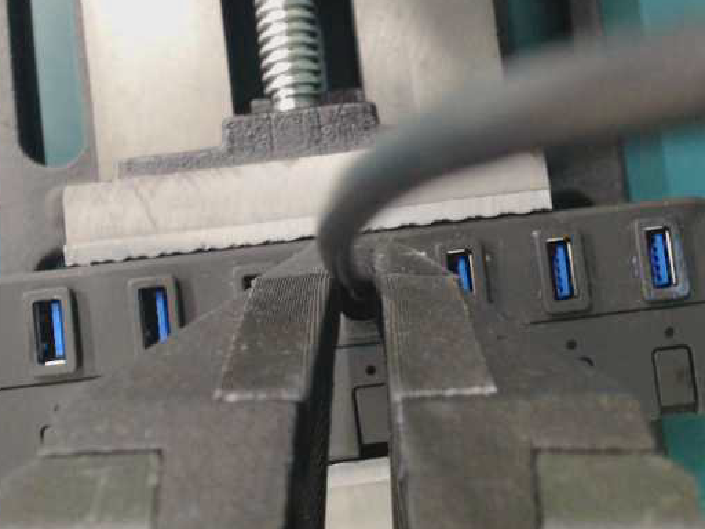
Question: How much distance separates the camera from the long matte-black hub @ x=595, y=340?
Answer: 183 millimeters

Question: Along the viewing direction, how far away is point x=444, y=3?
Answer: 213 millimeters

Question: Tell me the distance from the viewpoint to point x=311, y=11.
Answer: 200 millimeters

Question: Please tell me whether point x=10, y=126 or point x=94, y=270 is farther from the camera.
Answer: point x=10, y=126

Question: the camera and point x=146, y=240 more than 400 millimeters apart?
Answer: no

Question: How far back from the lens is point x=598, y=255?
Answer: 185 millimeters

Question: Find the distance between point x=306, y=193 and the camera.
Answer: 185 millimeters

